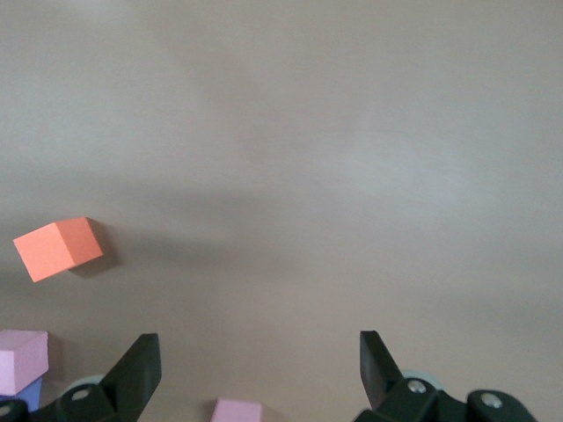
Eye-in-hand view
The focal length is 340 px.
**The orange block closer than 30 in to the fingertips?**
yes

